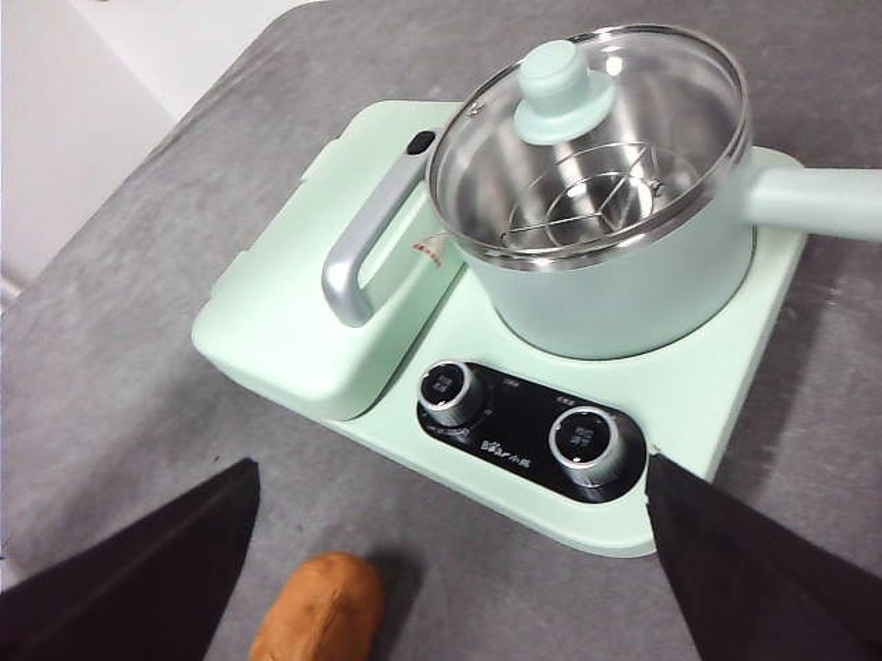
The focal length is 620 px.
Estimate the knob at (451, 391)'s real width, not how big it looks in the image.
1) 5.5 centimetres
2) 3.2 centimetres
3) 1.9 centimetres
2)
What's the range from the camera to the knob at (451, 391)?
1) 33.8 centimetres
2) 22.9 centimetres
1)
